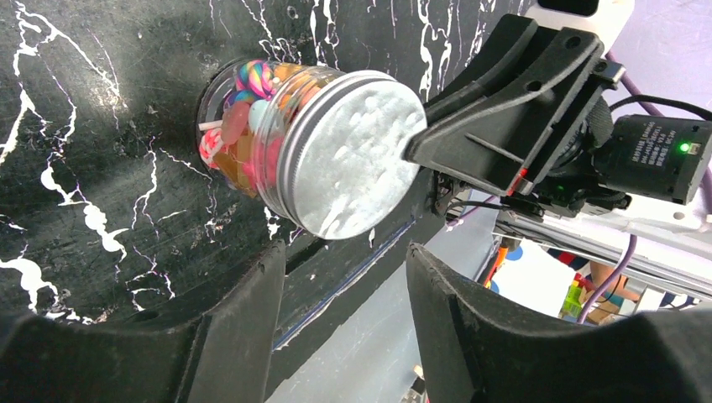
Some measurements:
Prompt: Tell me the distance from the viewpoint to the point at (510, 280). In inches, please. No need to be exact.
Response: Approx. 121 inches

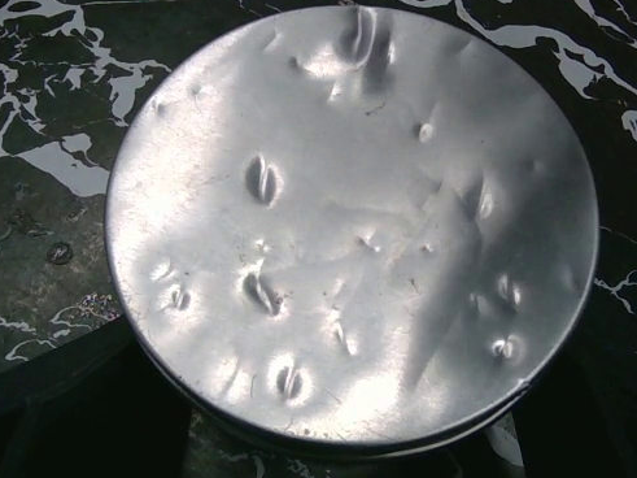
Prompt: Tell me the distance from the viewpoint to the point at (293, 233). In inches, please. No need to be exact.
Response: Approx. 4 inches

